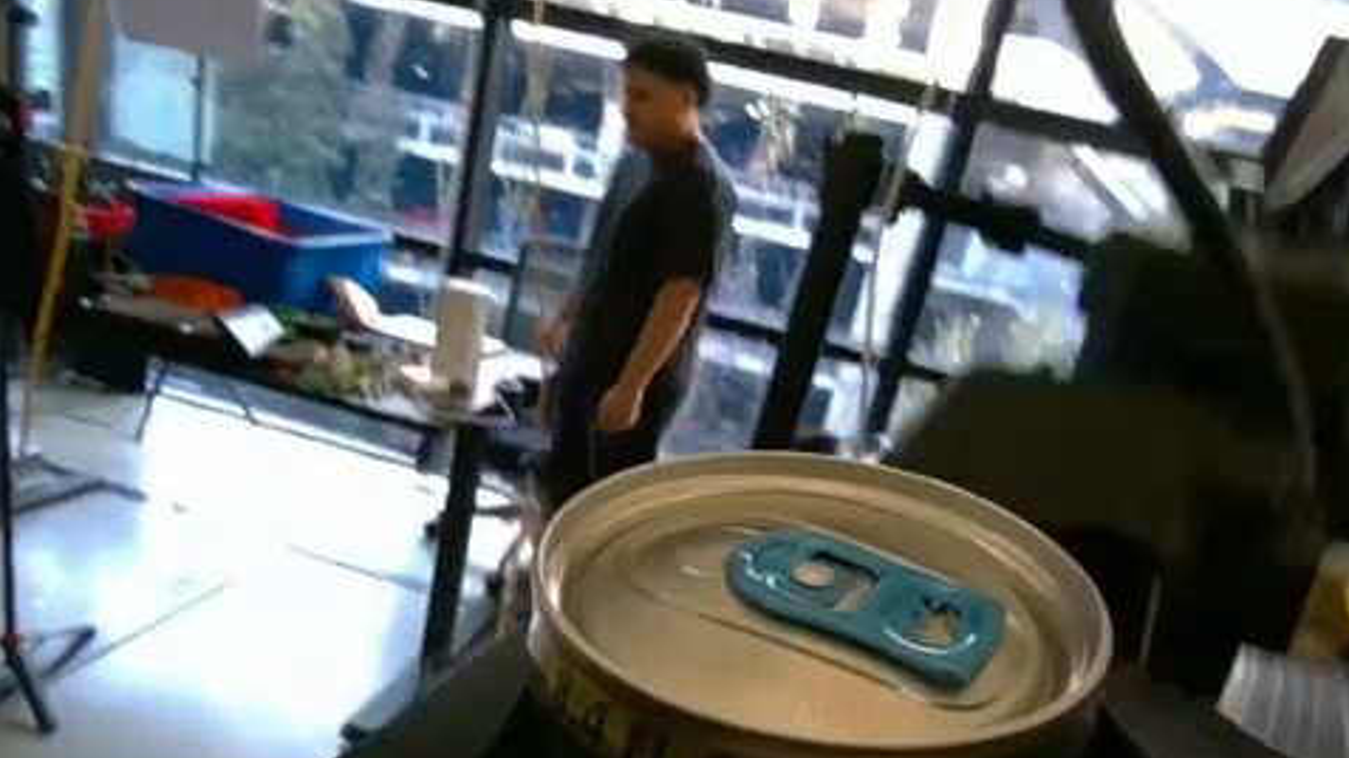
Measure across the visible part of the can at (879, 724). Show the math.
Actual span: about 4.6 cm
Opposite edges: (538, 724), (1090, 724)
Apparent span = 1090 - 538 = 552 px
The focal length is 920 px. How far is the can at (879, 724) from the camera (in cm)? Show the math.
Depth = focal length * actual span / apparent span = 920 * 4.6 / 552 = 7.7 cm
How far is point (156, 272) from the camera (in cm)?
216.0
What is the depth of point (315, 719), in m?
2.079
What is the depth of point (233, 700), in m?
2.071
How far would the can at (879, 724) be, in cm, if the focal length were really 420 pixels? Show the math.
Depth = focal length * actual span / apparent span = 420 * 4.6 / 552 = 3.5 cm
